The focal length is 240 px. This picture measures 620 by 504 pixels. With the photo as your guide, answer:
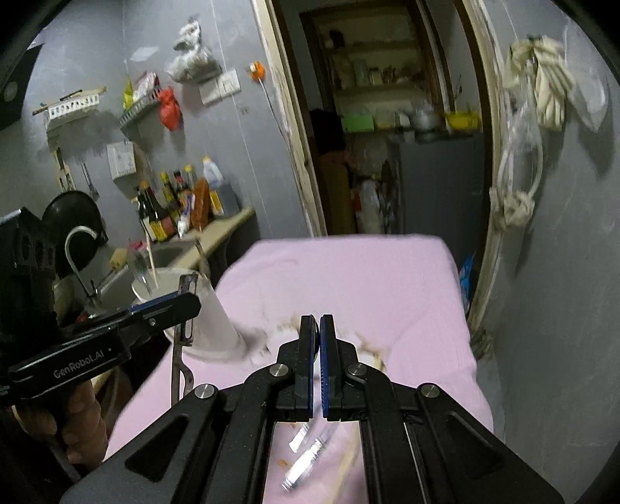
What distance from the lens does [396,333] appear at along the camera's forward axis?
31.2cm

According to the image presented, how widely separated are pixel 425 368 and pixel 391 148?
48.83 inches

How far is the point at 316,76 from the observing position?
58.60 inches

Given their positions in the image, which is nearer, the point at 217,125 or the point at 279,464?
the point at 279,464

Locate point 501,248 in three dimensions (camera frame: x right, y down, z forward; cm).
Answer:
(73.0, -5.1, 70.5)

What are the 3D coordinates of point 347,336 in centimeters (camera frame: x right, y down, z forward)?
(5.1, 10.7, 32.8)

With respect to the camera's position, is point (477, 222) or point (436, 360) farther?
point (477, 222)

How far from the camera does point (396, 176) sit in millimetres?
1136

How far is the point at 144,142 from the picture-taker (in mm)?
847

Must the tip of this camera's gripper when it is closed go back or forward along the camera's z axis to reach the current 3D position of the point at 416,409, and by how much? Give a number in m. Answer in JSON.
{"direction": "back", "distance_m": 0.068}

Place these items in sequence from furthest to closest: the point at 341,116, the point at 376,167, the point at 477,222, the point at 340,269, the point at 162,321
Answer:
1. the point at 376,167
2. the point at 341,116
3. the point at 477,222
4. the point at 340,269
5. the point at 162,321

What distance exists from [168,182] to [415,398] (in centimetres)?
114.9

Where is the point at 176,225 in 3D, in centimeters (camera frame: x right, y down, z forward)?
(-57.7, -15.4, 89.4)

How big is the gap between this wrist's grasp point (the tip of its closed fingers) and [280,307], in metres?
0.285

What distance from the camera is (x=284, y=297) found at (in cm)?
42.1

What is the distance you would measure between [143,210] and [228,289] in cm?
70.5

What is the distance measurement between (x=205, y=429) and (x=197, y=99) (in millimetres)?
1018

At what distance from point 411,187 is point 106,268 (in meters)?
1.438

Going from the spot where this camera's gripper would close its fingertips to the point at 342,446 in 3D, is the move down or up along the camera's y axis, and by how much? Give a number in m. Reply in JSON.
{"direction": "down", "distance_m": 0.155}

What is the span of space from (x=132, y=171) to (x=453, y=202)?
1.531 meters

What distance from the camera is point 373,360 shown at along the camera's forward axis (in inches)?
11.19

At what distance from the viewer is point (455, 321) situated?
0.982ft

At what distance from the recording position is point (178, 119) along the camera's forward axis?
724mm

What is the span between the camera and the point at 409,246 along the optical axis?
475mm

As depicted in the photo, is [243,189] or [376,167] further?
[376,167]

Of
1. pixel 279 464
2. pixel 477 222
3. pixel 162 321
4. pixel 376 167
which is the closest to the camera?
pixel 162 321

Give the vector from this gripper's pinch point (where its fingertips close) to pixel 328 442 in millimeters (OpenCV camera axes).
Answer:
(16, 153, 69)
